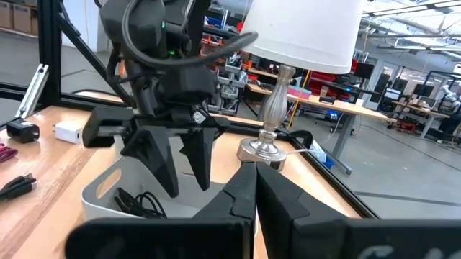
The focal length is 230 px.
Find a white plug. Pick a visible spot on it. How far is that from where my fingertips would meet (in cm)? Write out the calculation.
Where the fingertips would meet: pixel (254, 170), depth ≈ 10.9 cm
White plug: pixel (68, 133), depth ≈ 46.7 cm
Ahead = object depth - fingertip depth = 46.7 - 10.9 = 35.8 cm
Right of the fingertips ≈ -34.1 cm
Down from the fingertips ≈ -1.3 cm
Total distance = sqrt(ahead^2 + right^2 + down^2) = sqrt(35.8^2 + (-34.1)^2 + (-1.3)^2) = 49.5 cm
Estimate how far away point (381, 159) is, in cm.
347.2
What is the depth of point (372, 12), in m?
4.650
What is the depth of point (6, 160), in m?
0.379
